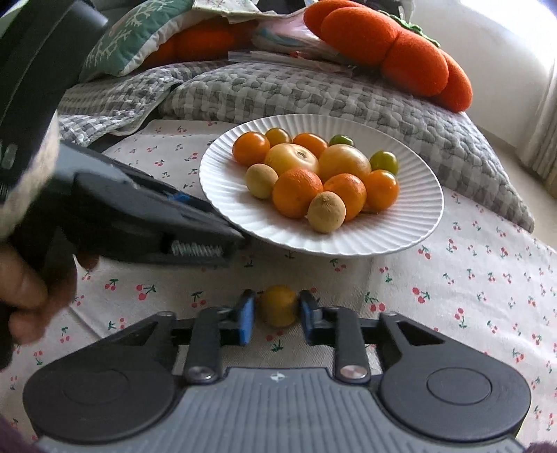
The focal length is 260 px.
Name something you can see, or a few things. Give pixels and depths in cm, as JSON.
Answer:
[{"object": "green patterned pillow", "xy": [132, 42], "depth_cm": 33.5}, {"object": "small yellow fruit", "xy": [279, 305], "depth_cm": 13.1}, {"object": "white ribbed plate", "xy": [418, 216], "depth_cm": 17.6}]

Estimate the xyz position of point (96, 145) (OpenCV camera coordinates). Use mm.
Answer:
(-264, -134, 295)

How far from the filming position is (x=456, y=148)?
0.254 m

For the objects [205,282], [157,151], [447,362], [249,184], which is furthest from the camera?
[157,151]

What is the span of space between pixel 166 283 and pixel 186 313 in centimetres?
3.0

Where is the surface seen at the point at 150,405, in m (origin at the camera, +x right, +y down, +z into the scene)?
(-0.027, 0.036, 0.041)

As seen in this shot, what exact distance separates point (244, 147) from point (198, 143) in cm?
12.1

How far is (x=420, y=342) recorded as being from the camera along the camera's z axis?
0.231 ft

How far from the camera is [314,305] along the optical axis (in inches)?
4.44

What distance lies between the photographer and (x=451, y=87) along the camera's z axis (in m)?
0.304

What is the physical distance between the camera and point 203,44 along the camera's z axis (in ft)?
1.457

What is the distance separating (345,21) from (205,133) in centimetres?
28.8

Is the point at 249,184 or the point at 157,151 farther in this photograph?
the point at 157,151

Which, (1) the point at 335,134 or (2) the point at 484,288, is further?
(1) the point at 335,134

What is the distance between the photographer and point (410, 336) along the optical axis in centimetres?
7.5

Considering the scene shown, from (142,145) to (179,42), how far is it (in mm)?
329

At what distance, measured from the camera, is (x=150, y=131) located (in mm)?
348

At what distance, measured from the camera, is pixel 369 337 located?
0.286ft
